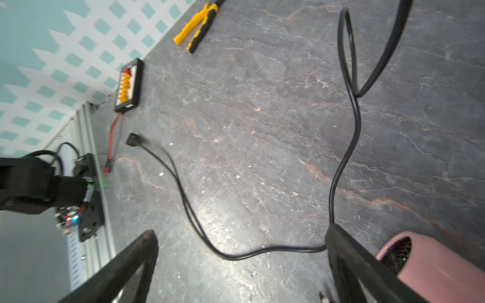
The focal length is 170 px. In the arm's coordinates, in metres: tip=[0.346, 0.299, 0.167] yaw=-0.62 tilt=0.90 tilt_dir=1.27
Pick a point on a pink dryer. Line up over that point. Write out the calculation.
Pink dryer: pixel (433, 267)
Going straight down, the gripper lands at: (281, 229)
Offset right in the picture ≈ 0.119 m
Offset up in the picture ≈ -0.019 m
Picture right, in the arm's axes = (cos(yaw), sin(yaw)) = (cos(-0.62), sin(-0.62)) = (0.814, -0.581)
Picture up, in the arm's axes = (-sin(yaw), cos(yaw)) = (0.581, 0.814)
Move = offset right × picture right + offset up × picture up = 0.119 × (0.814, -0.581) + (-0.019) × (0.581, 0.814) = (0.086, -0.085) m
New position = tip + move = (0.346, 0.299) + (0.086, -0.085) = (0.432, 0.214) m
Length of the move = √(0.086² + (-0.085)²) = 0.121 m
Lined up to begin with (within 0.02 m)? 0.121 ≥ 0.02, so no
